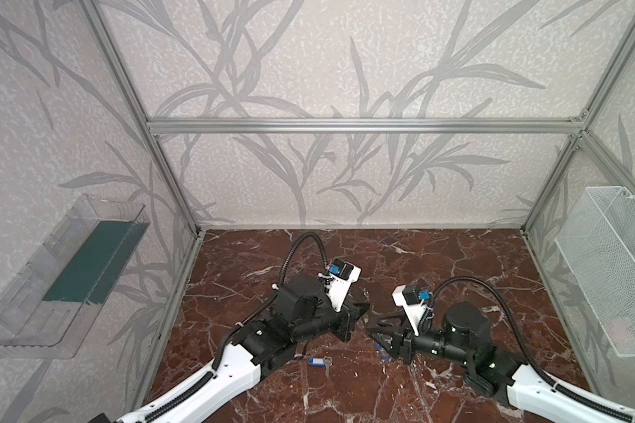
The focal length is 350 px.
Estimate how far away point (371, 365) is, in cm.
91.9
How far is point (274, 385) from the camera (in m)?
0.89
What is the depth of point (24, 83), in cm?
62.6
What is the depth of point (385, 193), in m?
1.19
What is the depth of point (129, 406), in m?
0.90
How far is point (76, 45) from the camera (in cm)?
74.9
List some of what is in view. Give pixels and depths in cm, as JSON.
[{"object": "aluminium frame crossbar", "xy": [556, 126], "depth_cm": 97.3}]
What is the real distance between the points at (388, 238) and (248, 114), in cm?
58.7
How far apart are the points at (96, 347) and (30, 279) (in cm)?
24.5
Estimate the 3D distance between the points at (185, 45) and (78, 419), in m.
0.87
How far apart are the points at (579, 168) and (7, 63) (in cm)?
133.5
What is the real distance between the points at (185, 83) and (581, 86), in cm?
102.6
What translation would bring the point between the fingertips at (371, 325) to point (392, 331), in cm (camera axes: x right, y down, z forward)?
3.6, 0.0, -6.6
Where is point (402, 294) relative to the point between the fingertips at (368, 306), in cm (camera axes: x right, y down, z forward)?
5.6, -3.5, -9.7
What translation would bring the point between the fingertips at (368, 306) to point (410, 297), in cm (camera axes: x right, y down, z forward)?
6.9, -3.1, -10.6
